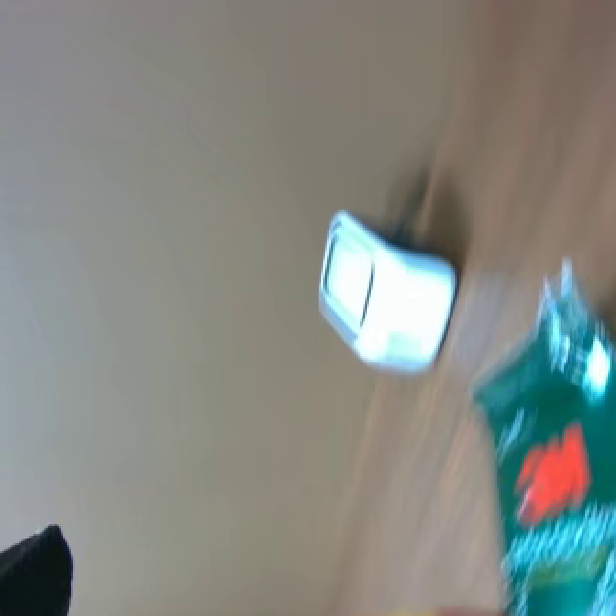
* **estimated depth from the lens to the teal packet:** 28 centimetres
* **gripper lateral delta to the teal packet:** right: 9 centimetres
